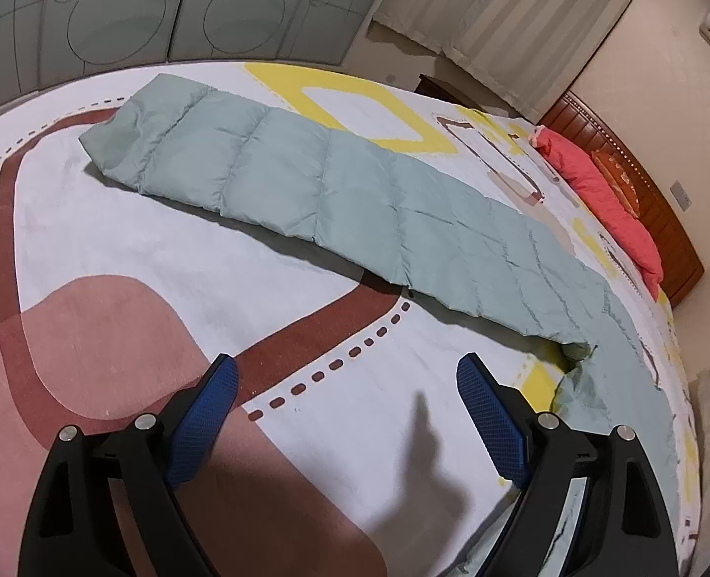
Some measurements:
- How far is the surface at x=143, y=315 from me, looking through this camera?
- 103 millimetres
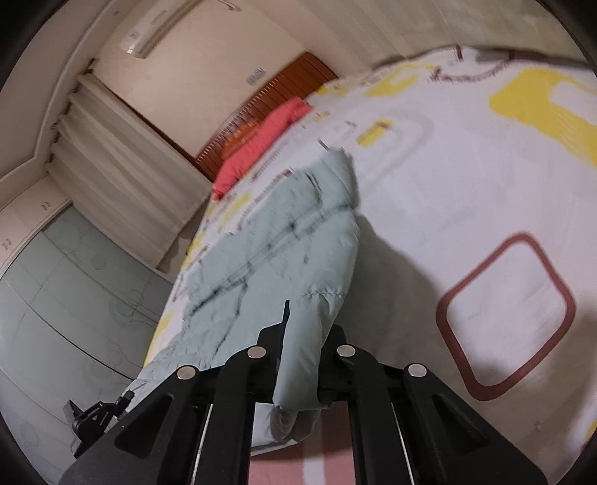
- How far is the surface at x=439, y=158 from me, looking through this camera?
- 244 millimetres
